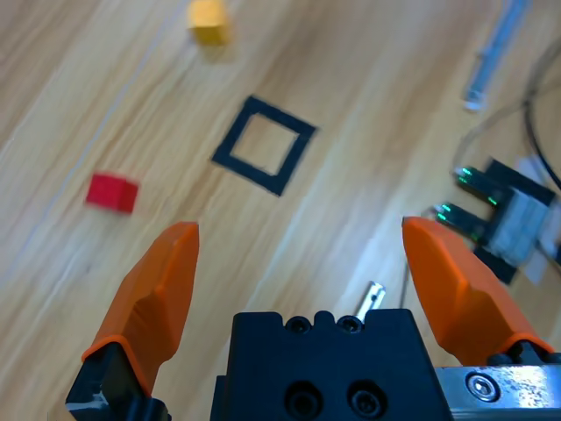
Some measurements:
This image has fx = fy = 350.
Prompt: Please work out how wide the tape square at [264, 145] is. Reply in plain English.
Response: Best guess: 9.9 centimetres.

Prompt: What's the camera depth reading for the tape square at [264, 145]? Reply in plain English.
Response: 43.7 centimetres or so.

